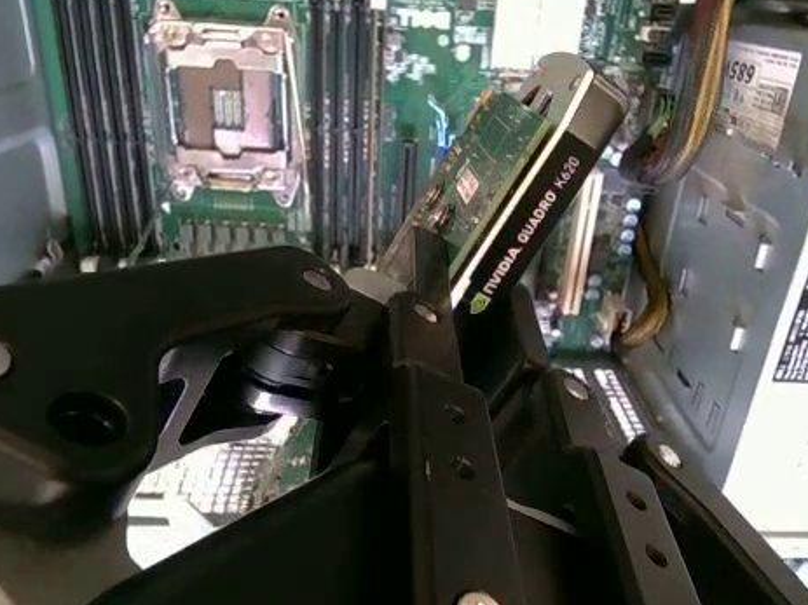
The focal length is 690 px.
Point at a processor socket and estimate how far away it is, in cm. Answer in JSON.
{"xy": [236, 135], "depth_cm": 36.3}
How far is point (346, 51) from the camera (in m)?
0.348
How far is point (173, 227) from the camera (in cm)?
38.6
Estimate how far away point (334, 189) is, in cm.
37.9
